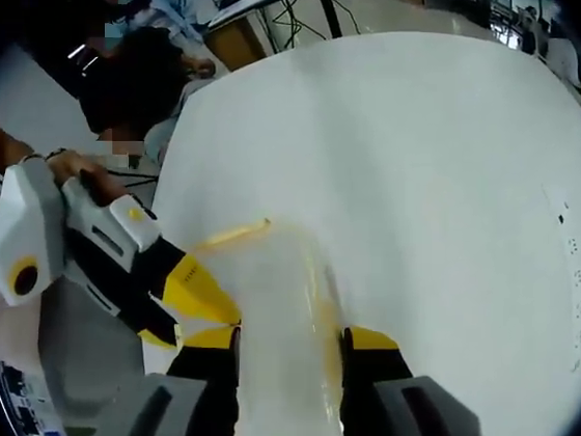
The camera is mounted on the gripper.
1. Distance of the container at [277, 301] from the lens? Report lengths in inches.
Close to 7.5 inches.
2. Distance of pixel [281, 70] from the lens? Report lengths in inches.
Close to 13.9 inches.
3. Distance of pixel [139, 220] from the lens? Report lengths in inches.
Close to 3.5 inches.
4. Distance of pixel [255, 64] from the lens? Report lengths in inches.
Close to 15.8 inches.
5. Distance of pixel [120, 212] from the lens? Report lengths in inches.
Close to 3.3 inches.
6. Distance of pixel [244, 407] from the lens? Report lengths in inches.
Close to 6.0 inches.
